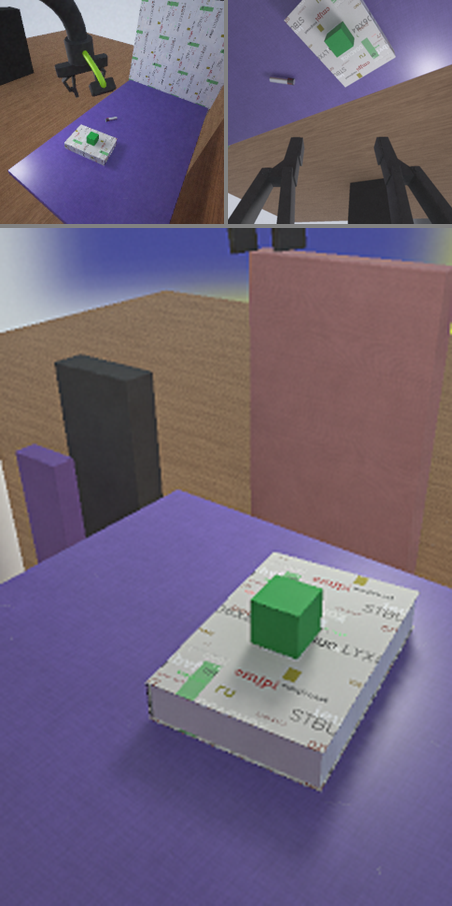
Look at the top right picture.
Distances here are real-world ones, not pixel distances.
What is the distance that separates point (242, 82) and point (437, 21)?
508mm

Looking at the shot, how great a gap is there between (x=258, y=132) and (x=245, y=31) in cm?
38.7

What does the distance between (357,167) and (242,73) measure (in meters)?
2.427

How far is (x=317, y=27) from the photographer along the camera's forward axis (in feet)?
1.121

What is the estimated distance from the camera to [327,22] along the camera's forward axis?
1.096 feet

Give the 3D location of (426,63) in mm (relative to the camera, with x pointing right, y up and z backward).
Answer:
(200, 112, -410)

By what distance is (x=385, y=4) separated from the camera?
336 mm

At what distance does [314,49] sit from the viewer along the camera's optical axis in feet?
1.226

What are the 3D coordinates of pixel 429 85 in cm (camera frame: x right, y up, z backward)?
(77.6, 22.8, -154.3)

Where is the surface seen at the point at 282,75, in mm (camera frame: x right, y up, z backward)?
(-155, 100, -471)

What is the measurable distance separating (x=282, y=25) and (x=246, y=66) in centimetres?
16.5

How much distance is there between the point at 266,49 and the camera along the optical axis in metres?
0.424

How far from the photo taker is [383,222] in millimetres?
2370

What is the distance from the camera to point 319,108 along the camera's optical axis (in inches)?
21.46

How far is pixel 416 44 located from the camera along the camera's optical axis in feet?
1.258

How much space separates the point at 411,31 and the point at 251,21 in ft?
1.131

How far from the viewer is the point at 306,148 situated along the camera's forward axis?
7.963 ft
